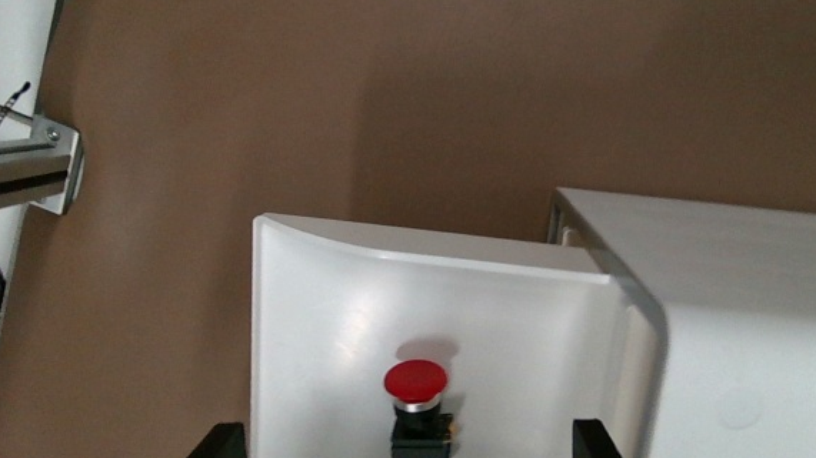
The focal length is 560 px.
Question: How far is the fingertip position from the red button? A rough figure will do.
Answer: 166 mm.

